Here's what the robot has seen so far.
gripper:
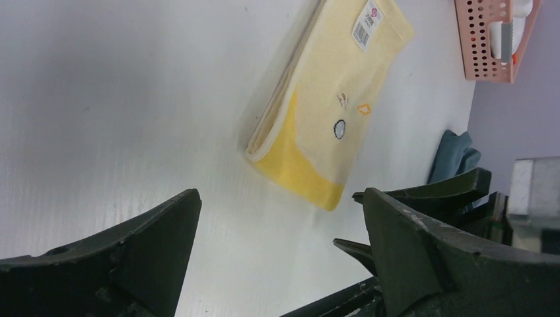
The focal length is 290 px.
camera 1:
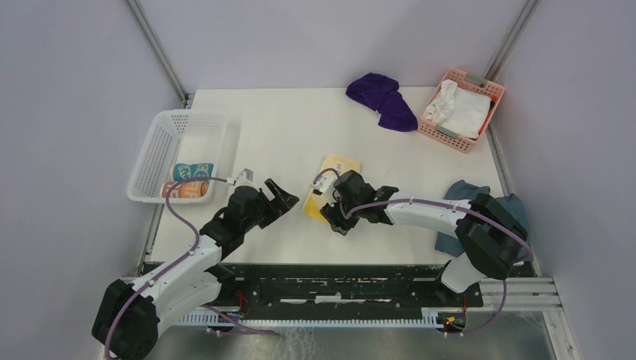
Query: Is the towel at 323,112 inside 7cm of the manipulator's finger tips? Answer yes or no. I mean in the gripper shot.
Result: no
